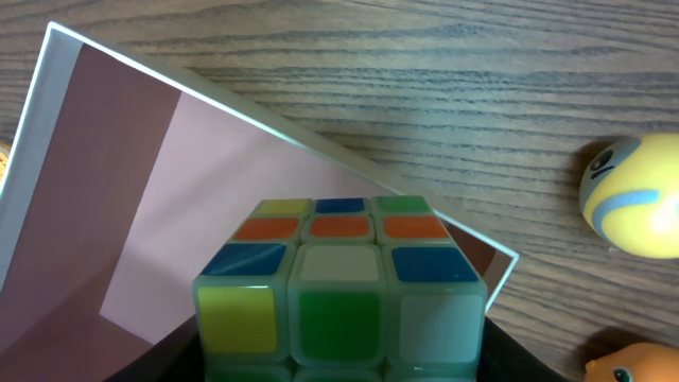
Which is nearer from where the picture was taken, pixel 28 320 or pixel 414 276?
pixel 414 276

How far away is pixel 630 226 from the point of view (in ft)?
0.493

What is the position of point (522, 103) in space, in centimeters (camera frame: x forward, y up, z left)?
(19.3, 4.8, -10.5)

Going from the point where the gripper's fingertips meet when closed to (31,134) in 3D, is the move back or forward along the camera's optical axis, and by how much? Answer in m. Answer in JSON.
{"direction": "forward", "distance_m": 0.041}

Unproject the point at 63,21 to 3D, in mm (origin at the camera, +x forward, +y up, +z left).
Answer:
(227, 112, 182)

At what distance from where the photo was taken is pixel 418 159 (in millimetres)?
205

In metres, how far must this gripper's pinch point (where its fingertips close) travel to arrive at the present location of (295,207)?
0.032

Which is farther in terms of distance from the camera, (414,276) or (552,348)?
(552,348)

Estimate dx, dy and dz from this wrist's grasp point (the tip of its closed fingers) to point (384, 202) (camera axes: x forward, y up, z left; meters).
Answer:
(0.005, 0.031, -0.014)

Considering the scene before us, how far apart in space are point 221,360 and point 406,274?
1.57 inches

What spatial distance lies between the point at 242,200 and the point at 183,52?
0.330ft

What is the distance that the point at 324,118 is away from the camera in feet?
0.688

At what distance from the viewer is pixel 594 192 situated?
6.38 inches

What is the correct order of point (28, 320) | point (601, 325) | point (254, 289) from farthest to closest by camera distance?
point (601, 325) → point (28, 320) → point (254, 289)

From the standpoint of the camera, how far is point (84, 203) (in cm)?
18.1

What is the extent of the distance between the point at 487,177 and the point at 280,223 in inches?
6.03

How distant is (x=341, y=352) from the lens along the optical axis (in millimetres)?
65

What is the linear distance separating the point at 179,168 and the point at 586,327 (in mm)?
271

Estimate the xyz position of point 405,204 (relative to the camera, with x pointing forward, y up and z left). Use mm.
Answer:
(98, -4, -20)

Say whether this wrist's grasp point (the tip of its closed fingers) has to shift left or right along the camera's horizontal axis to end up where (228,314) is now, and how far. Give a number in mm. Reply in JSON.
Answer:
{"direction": "left", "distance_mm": 20}

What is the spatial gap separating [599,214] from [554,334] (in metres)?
0.090

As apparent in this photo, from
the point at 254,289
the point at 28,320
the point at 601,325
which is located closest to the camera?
the point at 254,289

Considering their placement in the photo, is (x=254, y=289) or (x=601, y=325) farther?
(x=601, y=325)

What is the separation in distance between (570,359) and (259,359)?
0.222m

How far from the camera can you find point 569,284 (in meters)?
0.202

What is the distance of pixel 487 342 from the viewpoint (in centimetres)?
6.7

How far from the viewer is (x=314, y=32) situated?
8.02 inches
